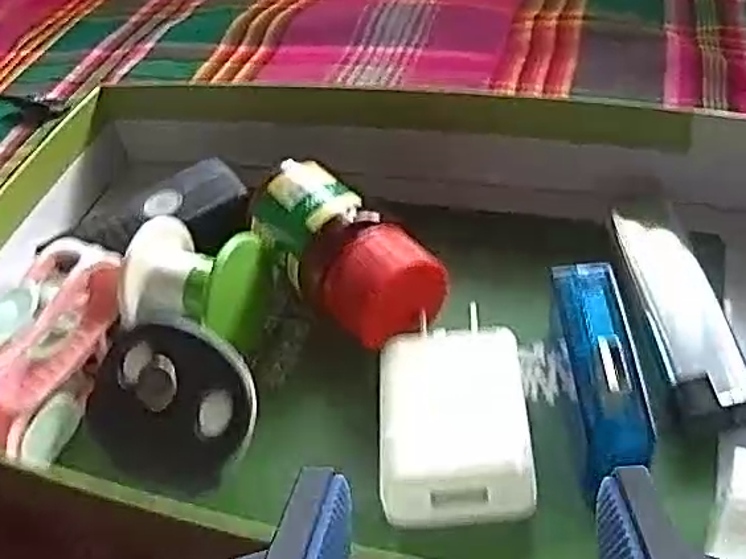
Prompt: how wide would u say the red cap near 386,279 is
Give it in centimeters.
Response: 2.7 cm

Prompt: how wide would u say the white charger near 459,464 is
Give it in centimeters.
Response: 3.2 cm

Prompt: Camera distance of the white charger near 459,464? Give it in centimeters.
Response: 16.4 cm

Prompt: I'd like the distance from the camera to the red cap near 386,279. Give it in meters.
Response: 0.192 m

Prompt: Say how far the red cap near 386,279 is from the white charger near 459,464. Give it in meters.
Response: 0.051 m

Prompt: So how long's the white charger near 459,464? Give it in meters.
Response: 0.045 m

